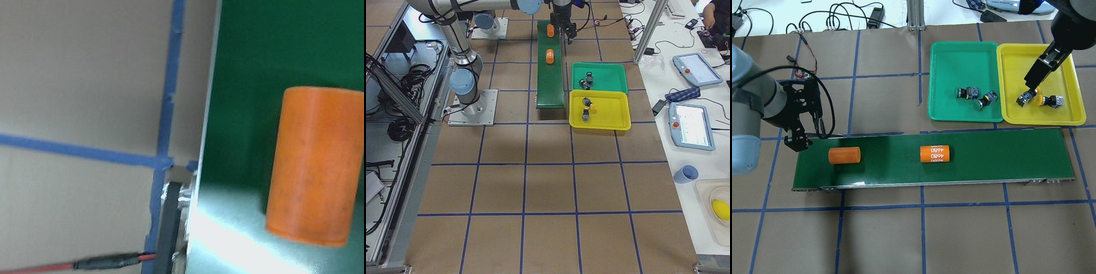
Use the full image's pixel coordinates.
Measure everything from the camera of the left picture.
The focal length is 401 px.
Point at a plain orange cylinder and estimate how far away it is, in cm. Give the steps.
Pixel: (318, 165)
Endpoints: (305, 243), (329, 87)
Apparent size = sqrt((329 - 305)^2 + (243 - 87)^2) = 158 px
Real size ≈ 8.5 cm
Depth = focal length * real size / apparent size = 401 * 8.5 / 158 = 21.6 cm
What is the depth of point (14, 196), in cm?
35.5
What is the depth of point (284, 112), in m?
0.23
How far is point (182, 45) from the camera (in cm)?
31.5
